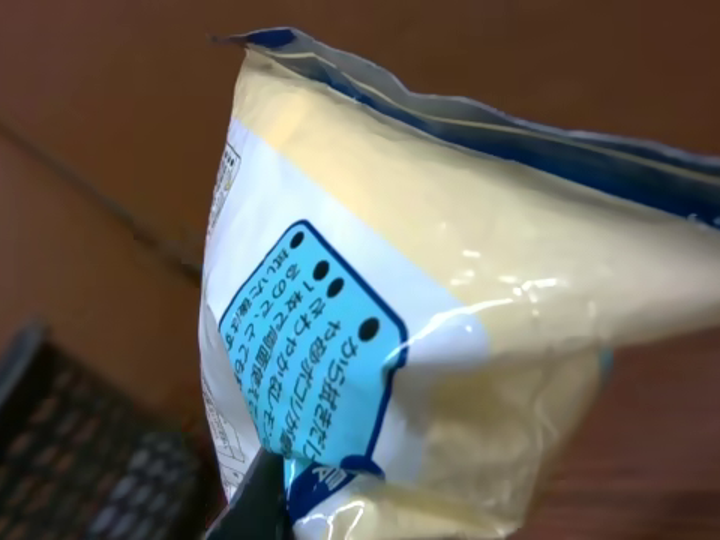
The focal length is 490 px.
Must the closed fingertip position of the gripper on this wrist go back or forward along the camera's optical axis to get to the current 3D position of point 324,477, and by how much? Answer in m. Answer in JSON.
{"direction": "back", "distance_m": 0.024}

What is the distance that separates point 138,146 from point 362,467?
30.35 inches

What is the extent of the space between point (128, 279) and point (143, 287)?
1.43 inches

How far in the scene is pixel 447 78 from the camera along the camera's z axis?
44.1 cm

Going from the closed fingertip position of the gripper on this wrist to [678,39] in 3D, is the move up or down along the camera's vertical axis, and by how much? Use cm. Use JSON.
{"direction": "up", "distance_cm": 19.7}

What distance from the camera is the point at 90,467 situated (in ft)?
1.570

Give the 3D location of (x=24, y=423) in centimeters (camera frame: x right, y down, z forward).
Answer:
(-31.9, 14.7, 43.7)

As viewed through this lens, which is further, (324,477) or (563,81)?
(563,81)

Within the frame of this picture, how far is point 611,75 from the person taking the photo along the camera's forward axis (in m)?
0.395

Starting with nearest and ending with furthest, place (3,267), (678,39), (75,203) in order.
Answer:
(678,39) < (3,267) < (75,203)

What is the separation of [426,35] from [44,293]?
86.4cm

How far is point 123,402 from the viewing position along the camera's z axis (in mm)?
536

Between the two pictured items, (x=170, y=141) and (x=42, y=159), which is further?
(x=42, y=159)

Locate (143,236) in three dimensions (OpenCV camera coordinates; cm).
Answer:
(-48.2, -7.5, 104.4)

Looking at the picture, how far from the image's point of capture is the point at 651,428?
0.329 m

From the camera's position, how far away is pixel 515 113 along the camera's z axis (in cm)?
44.9

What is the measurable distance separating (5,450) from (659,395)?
54.1 centimetres

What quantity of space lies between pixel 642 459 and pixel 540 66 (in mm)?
299

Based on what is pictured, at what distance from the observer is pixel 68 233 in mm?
957

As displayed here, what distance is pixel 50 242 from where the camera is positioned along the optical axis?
3.044 ft

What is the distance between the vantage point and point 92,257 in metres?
0.982

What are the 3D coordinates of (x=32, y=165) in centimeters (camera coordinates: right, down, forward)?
(-66.6, -21.2, 93.2)

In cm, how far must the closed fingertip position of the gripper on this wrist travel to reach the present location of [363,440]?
2.3

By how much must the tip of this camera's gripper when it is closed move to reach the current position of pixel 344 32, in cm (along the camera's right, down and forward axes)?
(-0.7, -24.8, 34.0)

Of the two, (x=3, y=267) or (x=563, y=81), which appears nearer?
(x=563, y=81)

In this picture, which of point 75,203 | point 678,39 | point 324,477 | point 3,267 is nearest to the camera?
point 324,477
